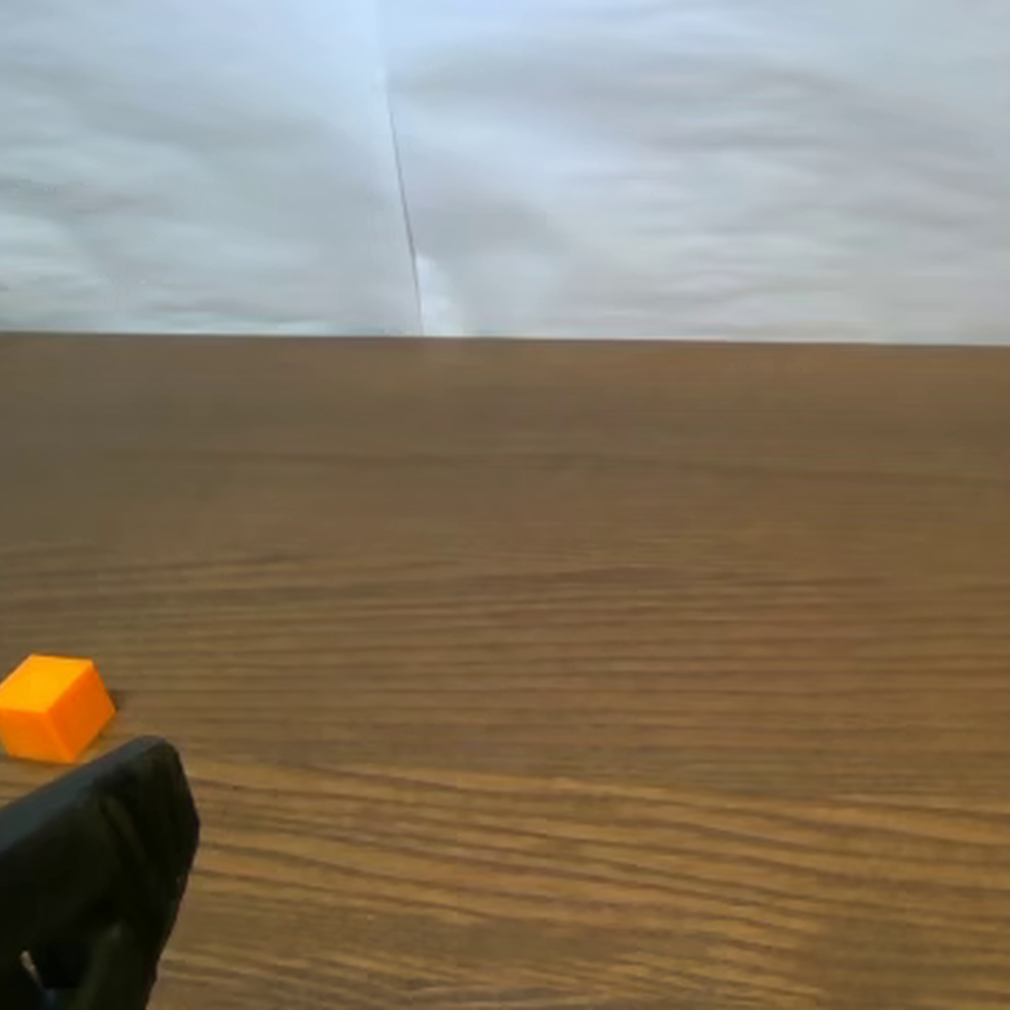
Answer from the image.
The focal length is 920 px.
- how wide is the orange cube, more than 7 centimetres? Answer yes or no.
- no
